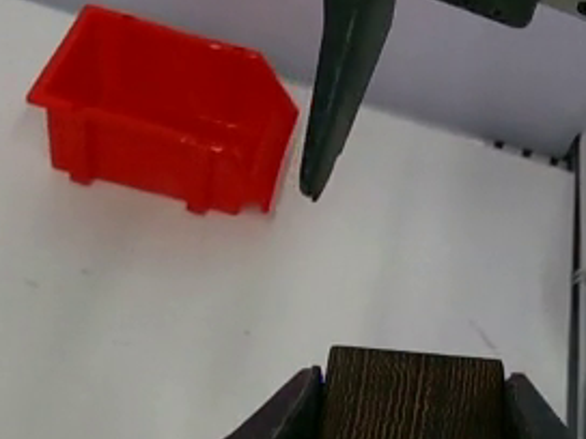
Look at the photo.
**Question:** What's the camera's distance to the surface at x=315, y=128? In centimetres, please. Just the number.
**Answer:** 21.2

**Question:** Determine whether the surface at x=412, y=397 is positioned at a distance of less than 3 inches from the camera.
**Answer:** no

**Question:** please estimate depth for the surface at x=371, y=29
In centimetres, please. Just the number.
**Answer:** 22.0

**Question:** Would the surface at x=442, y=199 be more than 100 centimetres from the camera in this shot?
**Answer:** no

